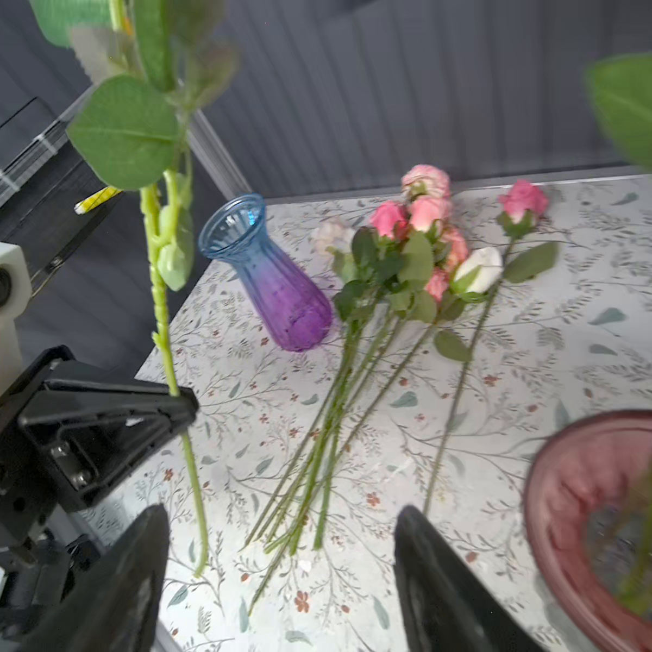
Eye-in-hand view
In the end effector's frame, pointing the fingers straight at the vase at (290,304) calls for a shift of 0.019 m to the right and 0.130 m down.
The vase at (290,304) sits 0.428 m from the gripper's fingertips.
